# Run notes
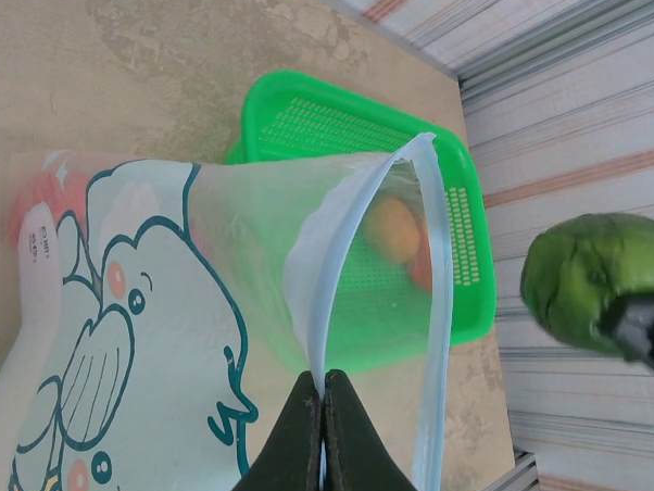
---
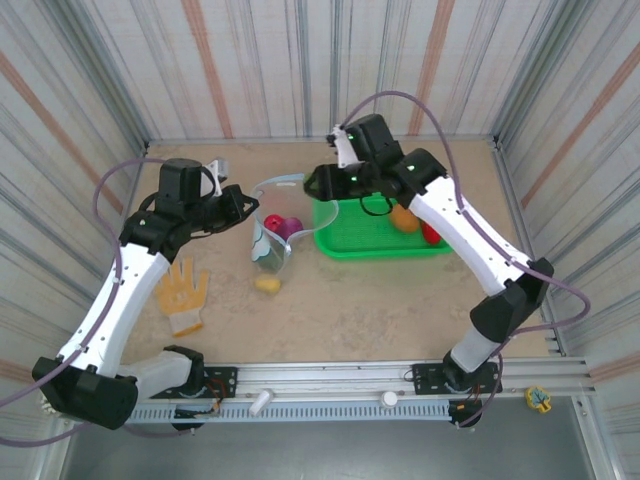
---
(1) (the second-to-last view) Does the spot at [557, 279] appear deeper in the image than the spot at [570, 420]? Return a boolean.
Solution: false
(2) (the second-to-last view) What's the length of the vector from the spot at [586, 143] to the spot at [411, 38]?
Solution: Somewhere around 35.3 centimeters.
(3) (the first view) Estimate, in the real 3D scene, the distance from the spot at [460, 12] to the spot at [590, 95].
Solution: Just about 26.5 centimeters.
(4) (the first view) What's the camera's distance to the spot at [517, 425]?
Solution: Depth: 78.9 centimeters.
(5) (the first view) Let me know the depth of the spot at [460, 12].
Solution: That's 69.6 centimeters.
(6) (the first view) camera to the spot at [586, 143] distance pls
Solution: Close to 73.2 centimeters.
